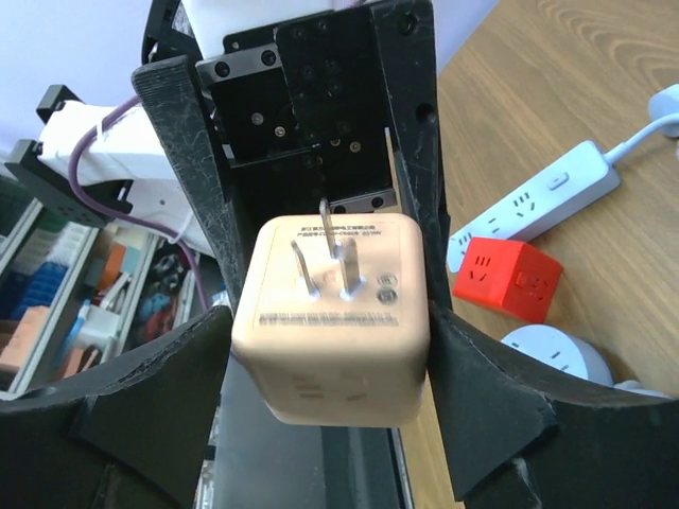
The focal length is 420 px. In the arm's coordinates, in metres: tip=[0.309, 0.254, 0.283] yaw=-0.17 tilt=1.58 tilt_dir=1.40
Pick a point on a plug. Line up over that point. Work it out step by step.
Plug: pixel (334, 319)
Where the gripper would land: (639, 443)
Gap right in the picture: about 0.021 m (as if seen from straight overhead; perspective puts the point's pixel left of the landing spot)
Gap up in the picture: about -0.019 m (as if seen from straight overhead; perspective puts the point's pixel above the landing spot)
Picture right, in the arm's axes = (cos(yaw), sin(yaw)) = (cos(-0.17), sin(-0.17)) = (0.986, -0.169)
Picture up, in the arm's axes = (-sin(yaw), cos(yaw)) = (0.169, 0.986)
Move = gap right * picture right + gap up * picture up = 0.021 * (0.986, -0.169) + (-0.019) * (0.169, 0.986) = (0.017, -0.022) m
Target = tip + move = (0.309, 0.254) + (0.017, -0.022) = (0.326, 0.232) m
Distance to move = sqrt(0.017^2 + (-0.022)^2) = 0.028 m
Lined up before the move (within 0.02 m)? 0.028 >= 0.02, so no
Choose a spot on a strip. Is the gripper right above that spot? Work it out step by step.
Strip: pixel (530, 203)
Where the gripper would land: (639, 443)
Gap right in the picture: about 0.009 m (as if seen from straight overhead; perspective puts the point's pixel left of the landing spot)
Gap up in the picture: about 0.200 m
Picture right, in the arm's axes = (cos(yaw), sin(yaw)) = (cos(-0.17), sin(-0.17)) = (0.986, -0.169)
Picture up, in the arm's axes = (-sin(yaw), cos(yaw)) = (0.169, 0.986)
Move = gap right * picture right + gap up * picture up = 0.009 * (0.986, -0.169) + 0.200 * (0.169, 0.986) = (0.043, 0.196) m
Target = tip + move = (0.309, 0.254) + (0.043, 0.196) = (0.352, 0.450) m
Distance to move = sqrt(0.043^2 + 0.196^2) = 0.201 m
Lined up (within 0.02 m)? 0.201 >= 0.02, so no
